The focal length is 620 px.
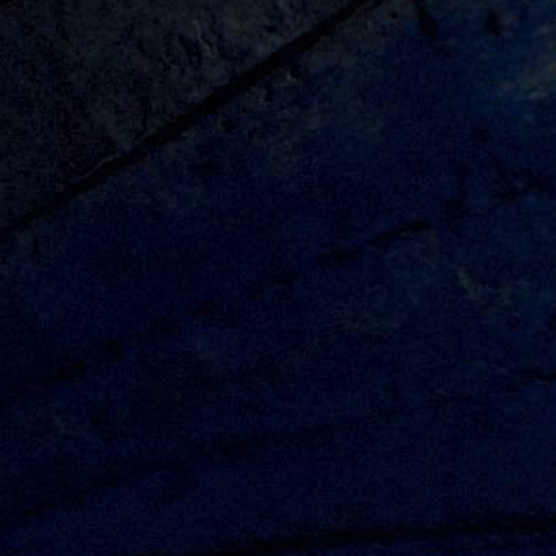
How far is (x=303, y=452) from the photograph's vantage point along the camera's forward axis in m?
1.35

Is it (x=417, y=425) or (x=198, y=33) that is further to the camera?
(x=417, y=425)

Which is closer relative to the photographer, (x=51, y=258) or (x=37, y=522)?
(x=51, y=258)

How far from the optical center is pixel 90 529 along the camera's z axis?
5.58 ft

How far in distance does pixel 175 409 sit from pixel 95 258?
40 centimetres

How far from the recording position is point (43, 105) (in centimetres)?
112

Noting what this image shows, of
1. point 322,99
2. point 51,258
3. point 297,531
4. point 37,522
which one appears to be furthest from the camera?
point 37,522

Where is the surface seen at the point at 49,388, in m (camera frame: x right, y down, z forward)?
(-0.56, 0.27, 1.49)

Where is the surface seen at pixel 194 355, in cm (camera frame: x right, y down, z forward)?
(-18, 16, 132)

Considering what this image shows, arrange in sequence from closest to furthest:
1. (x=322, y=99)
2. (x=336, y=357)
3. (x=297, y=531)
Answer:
1. (x=322, y=99)
2. (x=336, y=357)
3. (x=297, y=531)

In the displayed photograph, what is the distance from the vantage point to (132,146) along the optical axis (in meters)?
1.10

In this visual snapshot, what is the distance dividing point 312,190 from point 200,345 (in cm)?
45

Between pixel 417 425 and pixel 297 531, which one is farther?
pixel 297 531

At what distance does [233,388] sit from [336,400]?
0.23m

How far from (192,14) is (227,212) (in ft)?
1.09

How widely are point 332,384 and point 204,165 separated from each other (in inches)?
19.3

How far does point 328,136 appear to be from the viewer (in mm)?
969

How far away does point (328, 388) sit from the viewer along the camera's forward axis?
1231mm

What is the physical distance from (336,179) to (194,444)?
2.51ft

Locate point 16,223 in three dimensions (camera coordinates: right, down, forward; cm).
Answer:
(-56, -12, 128)

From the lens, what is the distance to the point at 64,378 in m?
1.46

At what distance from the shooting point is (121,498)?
161cm

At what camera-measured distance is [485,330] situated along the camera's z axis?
41.2 inches
